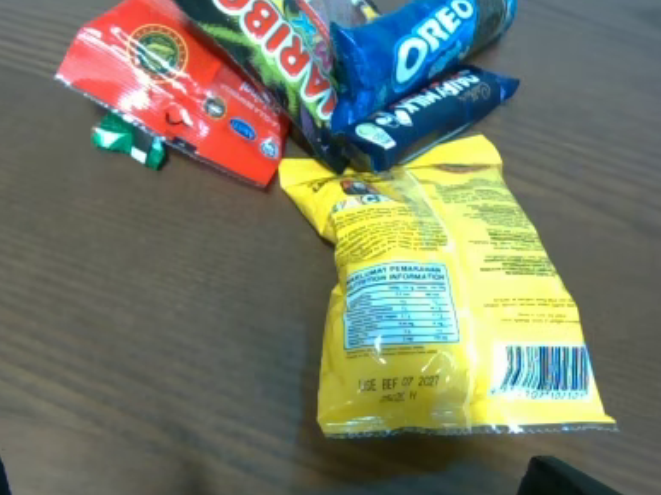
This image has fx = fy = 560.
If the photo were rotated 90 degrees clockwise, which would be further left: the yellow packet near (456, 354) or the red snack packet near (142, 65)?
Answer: the yellow packet
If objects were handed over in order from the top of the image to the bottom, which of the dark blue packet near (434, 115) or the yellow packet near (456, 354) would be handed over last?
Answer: the yellow packet
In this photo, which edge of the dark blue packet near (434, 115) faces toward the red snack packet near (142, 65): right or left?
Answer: left
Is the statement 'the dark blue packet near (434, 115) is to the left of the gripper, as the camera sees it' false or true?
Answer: false
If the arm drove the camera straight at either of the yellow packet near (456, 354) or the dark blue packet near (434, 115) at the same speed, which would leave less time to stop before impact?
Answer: the yellow packet
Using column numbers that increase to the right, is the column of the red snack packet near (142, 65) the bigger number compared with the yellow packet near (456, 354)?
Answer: no
